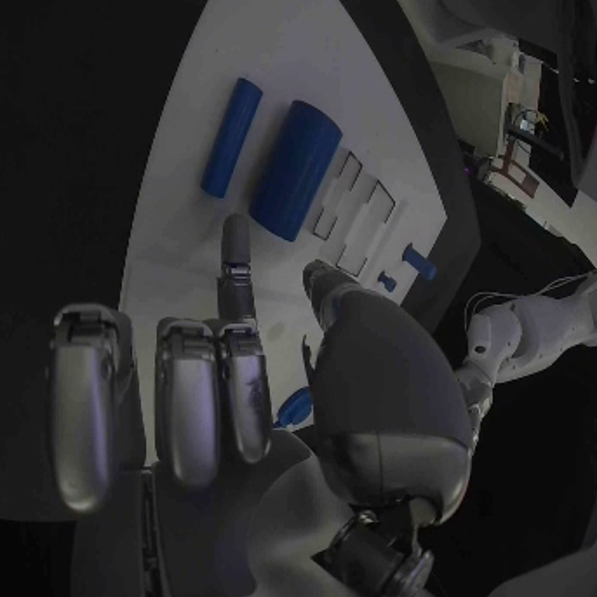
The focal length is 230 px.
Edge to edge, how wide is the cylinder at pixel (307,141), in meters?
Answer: approx. 0.029 m
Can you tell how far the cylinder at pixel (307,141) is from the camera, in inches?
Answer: approx. 4.4 in
